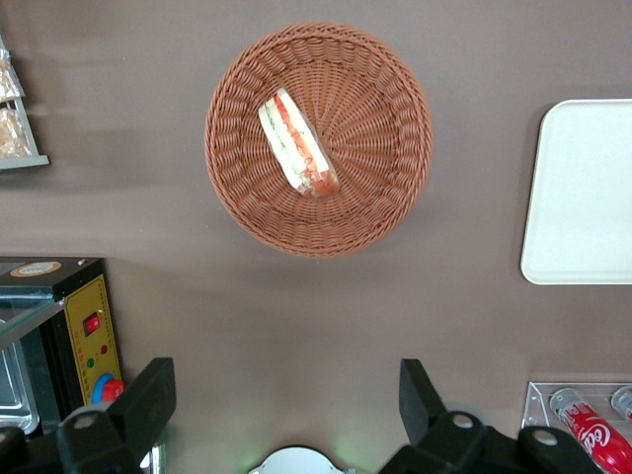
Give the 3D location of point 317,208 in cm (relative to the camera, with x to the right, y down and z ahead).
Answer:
(-0.2, -4.8, 55.7)

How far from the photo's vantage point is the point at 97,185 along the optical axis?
57.1 cm

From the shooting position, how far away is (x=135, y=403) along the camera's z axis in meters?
0.12

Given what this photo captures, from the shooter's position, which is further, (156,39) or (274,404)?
(274,404)

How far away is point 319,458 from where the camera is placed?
67.4cm

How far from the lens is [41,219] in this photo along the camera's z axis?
0.59 meters

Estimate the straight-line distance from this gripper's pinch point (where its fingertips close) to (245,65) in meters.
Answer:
0.41

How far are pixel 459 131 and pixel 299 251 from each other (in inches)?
10.92

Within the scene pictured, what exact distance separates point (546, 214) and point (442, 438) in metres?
0.56

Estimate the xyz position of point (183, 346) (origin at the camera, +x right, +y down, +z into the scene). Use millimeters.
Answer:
(-229, 176, 645)

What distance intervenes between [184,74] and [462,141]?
396 mm

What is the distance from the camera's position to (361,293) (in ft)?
1.99

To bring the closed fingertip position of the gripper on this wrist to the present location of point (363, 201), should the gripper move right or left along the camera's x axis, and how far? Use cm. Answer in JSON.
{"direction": "right", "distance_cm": 7.7}

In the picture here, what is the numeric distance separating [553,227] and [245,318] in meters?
0.49

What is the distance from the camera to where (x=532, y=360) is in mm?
629

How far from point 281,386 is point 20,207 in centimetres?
50.3

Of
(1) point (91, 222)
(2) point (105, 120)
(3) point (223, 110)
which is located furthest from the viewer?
(1) point (91, 222)

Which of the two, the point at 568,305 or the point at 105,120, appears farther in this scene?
the point at 568,305

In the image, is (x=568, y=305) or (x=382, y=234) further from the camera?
(x=568, y=305)

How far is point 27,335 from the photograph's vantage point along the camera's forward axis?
49.6 centimetres

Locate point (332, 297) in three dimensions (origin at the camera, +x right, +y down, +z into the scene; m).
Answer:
(0.022, 0.088, 0.610)

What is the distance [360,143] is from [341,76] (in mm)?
91

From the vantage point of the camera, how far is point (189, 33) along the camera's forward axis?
0.51 metres

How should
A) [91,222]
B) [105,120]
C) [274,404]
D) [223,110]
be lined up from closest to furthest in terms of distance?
1. [223,110]
2. [105,120]
3. [91,222]
4. [274,404]

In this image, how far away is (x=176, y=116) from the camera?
1.769 ft

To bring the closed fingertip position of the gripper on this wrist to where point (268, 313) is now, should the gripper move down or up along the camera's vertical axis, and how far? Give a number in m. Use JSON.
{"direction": "down", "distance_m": 0.063}

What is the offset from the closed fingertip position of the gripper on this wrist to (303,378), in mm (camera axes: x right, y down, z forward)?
(-14, 181, 491)
